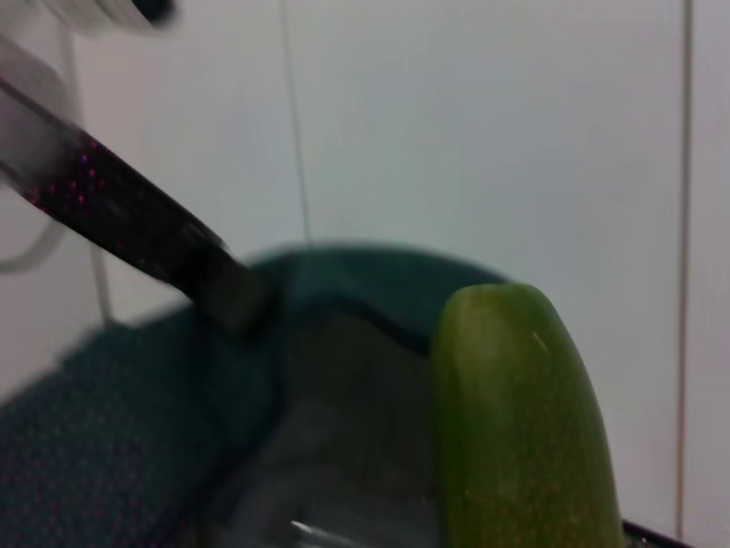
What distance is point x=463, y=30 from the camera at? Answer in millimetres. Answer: I'd estimate 430 mm.
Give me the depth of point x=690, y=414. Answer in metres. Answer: Roughly 0.369 m from the viewpoint.
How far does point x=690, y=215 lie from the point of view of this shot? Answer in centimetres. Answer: Roughly 34.1 cm.
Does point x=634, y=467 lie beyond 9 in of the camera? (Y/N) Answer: Y
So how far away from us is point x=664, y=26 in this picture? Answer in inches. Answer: It's 13.0 in away.
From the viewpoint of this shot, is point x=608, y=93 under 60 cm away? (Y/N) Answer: Y
